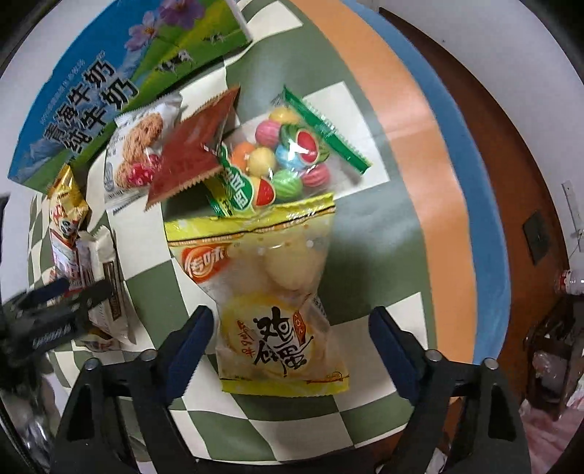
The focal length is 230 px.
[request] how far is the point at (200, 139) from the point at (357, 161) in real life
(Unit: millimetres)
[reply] 88
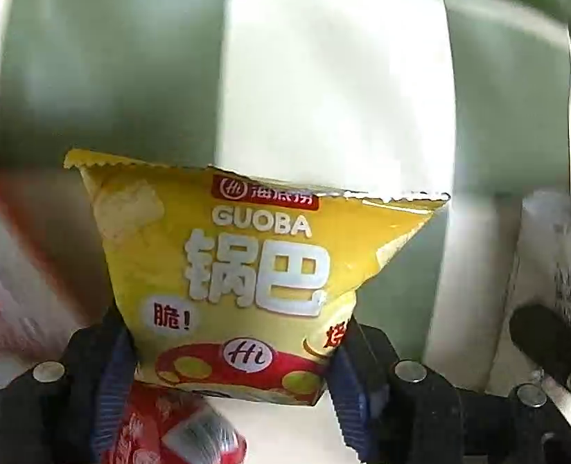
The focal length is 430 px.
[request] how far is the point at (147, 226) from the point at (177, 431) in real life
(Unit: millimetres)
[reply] 69
